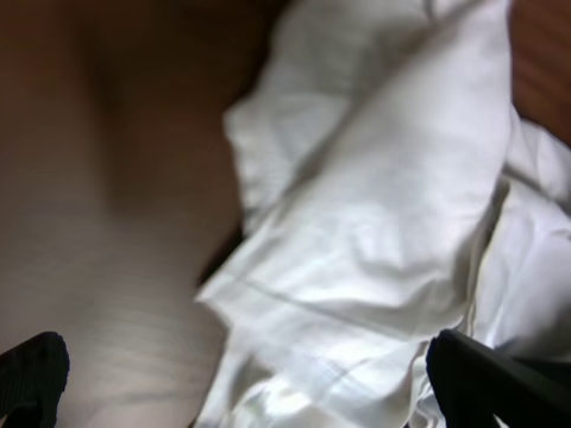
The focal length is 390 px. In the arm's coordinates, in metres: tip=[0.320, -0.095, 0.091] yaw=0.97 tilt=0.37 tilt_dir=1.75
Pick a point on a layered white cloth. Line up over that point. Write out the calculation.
Layered white cloth: at (434, 224)
Spot straight below the gripper: (193, 243)
Error right in the picture ≈ 0.125 m
Error up in the picture ≈ 0.007 m
Picture right, in the arm's axes = (cos(yaw), sin(yaw)) = (cos(0.97), sin(0.97)) = (0.565, 0.825)
Picture up, in the arm's axes = (-sin(yaw), cos(yaw)) = (-0.825, 0.565)
Move = error right × picture right + error up × picture up = 0.125 × (0.565, 0.825) + 0.007 × (-0.825, 0.565) = (0.065, 0.107) m
New position = tip + move = (0.320, -0.095) + (0.065, 0.107) = (0.385, 0.012) m
Distance to move = √(0.065² + 0.107²) = 0.125 m
Already lined up (within 0.02 m)? 0.125 ≥ 0.02, so no
